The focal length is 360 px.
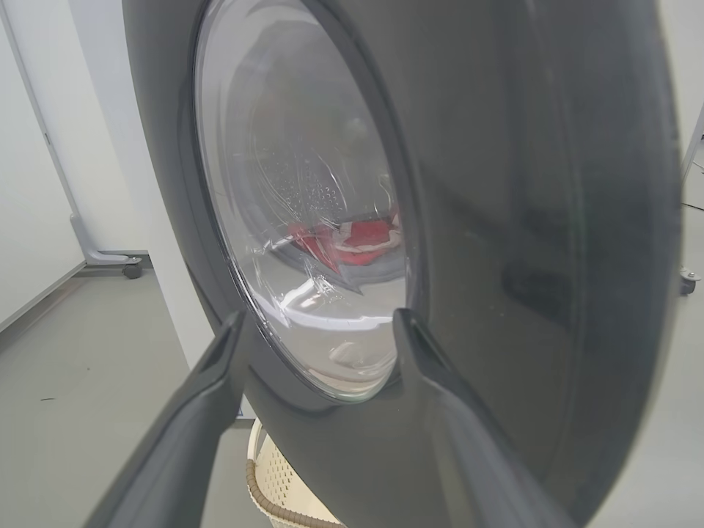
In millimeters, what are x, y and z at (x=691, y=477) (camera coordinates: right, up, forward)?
(502, -315, 530)

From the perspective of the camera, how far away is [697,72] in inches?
33.94

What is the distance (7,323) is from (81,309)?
17.0 centimetres

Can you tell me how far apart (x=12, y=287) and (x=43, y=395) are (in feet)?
1.156

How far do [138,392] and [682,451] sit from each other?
940 mm

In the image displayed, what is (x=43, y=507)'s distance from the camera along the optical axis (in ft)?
1.488

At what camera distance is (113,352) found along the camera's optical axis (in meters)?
0.745

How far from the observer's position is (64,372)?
0.686 meters

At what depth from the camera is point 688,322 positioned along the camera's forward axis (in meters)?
0.838

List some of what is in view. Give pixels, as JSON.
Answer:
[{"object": "clothes", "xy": [360, 237]}]

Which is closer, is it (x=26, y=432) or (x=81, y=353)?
(x=26, y=432)

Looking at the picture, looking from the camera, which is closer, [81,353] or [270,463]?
[270,463]

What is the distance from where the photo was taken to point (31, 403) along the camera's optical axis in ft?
2.009

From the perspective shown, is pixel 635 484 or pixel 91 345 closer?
pixel 635 484

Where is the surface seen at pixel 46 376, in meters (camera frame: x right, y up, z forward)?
(-0.647, -0.239, 0.674)

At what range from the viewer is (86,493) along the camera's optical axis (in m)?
0.480

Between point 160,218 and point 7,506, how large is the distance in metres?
0.510

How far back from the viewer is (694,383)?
0.684m
